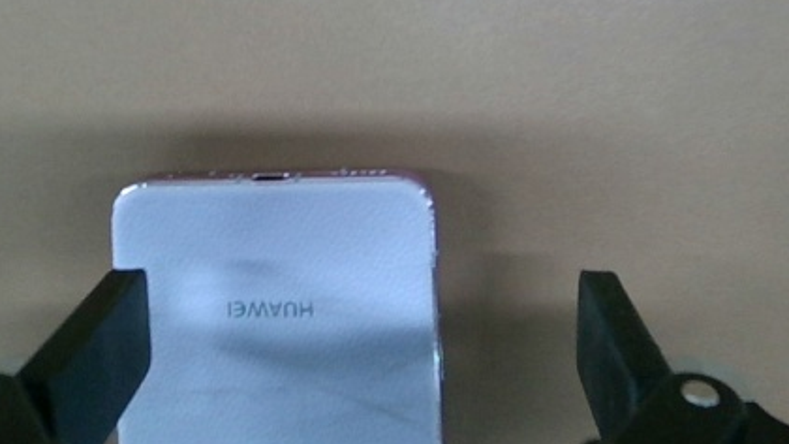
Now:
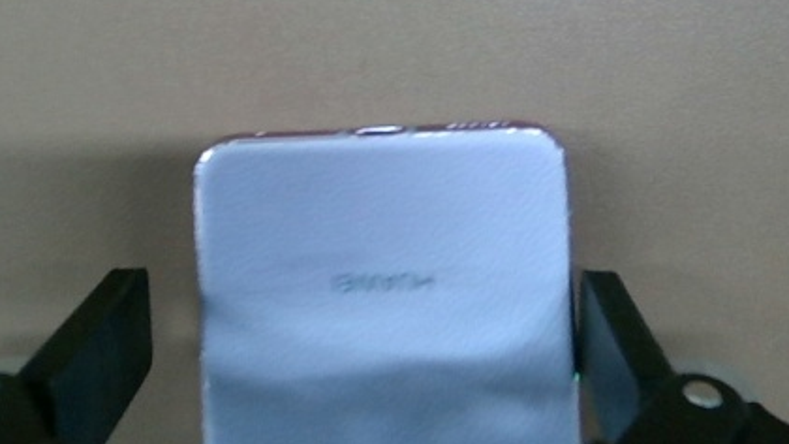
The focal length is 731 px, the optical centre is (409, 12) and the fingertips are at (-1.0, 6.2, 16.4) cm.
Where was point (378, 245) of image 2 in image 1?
[267, 277]
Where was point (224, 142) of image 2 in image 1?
[139, 181]
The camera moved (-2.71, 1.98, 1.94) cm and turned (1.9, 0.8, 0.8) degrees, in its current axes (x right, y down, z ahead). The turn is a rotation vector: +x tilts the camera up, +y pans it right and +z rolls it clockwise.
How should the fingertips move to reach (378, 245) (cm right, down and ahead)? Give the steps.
In image 1: (267, 277)
Lens distortion: small
With the camera's turn undone = (267, 277) rotated by (-1.9, -0.8, -0.8) degrees = (258, 308)
Parallax in x = 258 − 378 = -120 px
Pixels from centre = 258 − 409 = -151 px
Depth = (focal length × move right − pixels from centre × move ahead) ÷ parallax = (731 × (-2.71) − (-151) × 1.94) ÷ (-120) = (-1981.01 − (-292.94)) ÷ (-120) = -1688.07 ÷ (-120) = 14.1 cm
Right of the camera = (x − centre x) × depth ÷ focal length = (378 − 409) × 14.1 ÷ 731 = -0.6 cm
Down from the camera = (y − centre y) × depth ÷ focal length = (245 − 12) × 14.1 ÷ 731 = 4.5 cm
From the fingertips = (right, down, depth) − fingertips = (-0.6, 4.5, 14.1) − (-1.0, 6.2, 16.4) = (0.4, -1.7, -2.3) cm
Would the fingertips close on that exact spot? no
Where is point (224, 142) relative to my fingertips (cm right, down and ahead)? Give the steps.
In image 1: (139, 181)
Lens distortion: small
With the camera's turn undone = (139, 181) rotated by (-1.9, -0.8, -0.8) degrees = (128, 212)
Parallax in x = 128 − 224 = -96 px
Pixels from centre = 128 − 409 = -281 px
Depth = (focal length × move right − pixels from centre × move ahead) ÷ parallax = (731 × (-2.71) − (-281) × 1.94) ÷ (-96) = (-1981.01 − (-545.14)) ÷ (-96) = -1435.87 ÷ (-96) = 15.0 cm
Right of the camera = (x − centre x) × depth ÷ focal length = (224 − 409) × 15.0 ÷ 731 = -3.8 cm
Down from the camera = (y − centre y) × depth ÷ focal length = (142 − 12) × 15.0 ÷ 731 = 2.7 cm
From the fingertips = (right, down, depth) − fingertips = (-3.8, 2.7, 15.0) − (-1.0, 6.2, 16.4) = (-2.8, -3.5, -1.4) cm
Would the fingertips close on that exact spot? no
